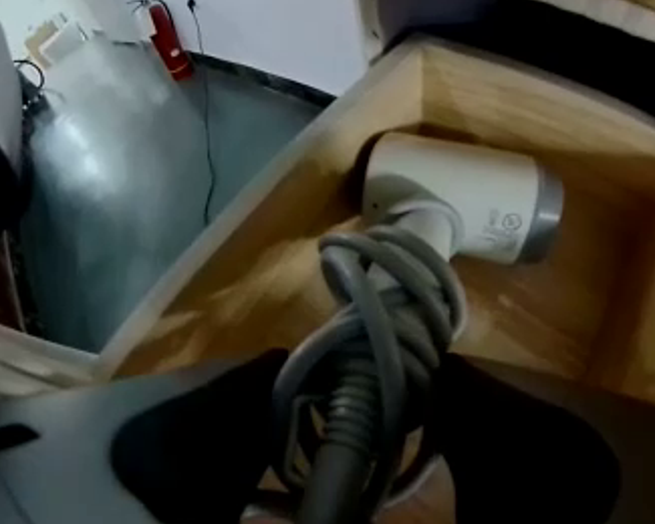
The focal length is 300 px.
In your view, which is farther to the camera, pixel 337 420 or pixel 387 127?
pixel 387 127

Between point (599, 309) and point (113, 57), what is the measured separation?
3.225 m

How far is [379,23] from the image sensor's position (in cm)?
16.2

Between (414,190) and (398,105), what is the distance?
0.302 feet

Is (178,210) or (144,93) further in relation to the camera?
(144,93)

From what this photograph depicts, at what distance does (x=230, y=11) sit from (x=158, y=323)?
4.434 feet

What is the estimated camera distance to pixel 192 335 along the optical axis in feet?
0.545

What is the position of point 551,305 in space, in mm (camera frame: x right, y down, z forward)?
(153, 35, 180)

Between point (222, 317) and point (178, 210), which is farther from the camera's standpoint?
point (178, 210)

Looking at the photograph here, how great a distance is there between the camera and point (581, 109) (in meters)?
0.133

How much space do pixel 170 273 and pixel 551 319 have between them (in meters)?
0.232

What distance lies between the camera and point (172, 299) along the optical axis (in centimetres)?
14.1

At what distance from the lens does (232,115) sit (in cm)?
129.3

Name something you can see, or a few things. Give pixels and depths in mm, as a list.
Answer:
- white hair dryer [468,196]: 144 mm

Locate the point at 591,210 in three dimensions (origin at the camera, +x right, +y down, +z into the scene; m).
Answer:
(0.204, -0.033, 0.184)

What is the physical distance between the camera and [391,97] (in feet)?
0.588

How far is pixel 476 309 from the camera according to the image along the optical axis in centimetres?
19.5

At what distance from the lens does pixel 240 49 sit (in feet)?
3.799
